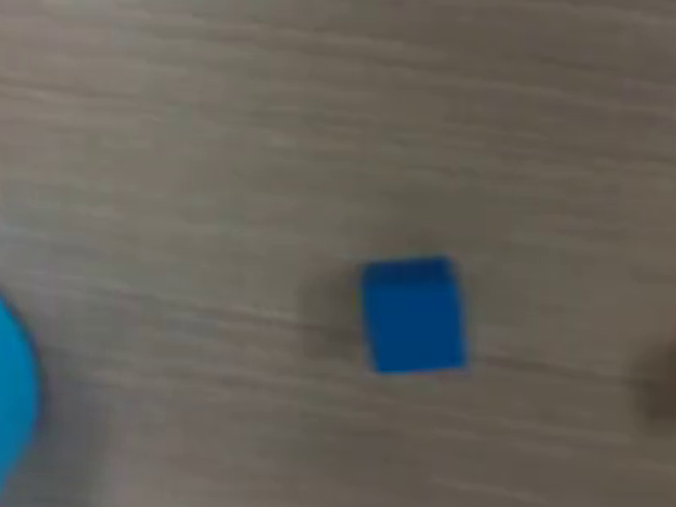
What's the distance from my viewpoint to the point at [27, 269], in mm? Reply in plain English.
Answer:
I'd say 305 mm.
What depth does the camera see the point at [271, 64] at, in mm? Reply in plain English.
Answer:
290 mm or so.
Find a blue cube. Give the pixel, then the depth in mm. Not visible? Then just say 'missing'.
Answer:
[414, 314], 280 mm
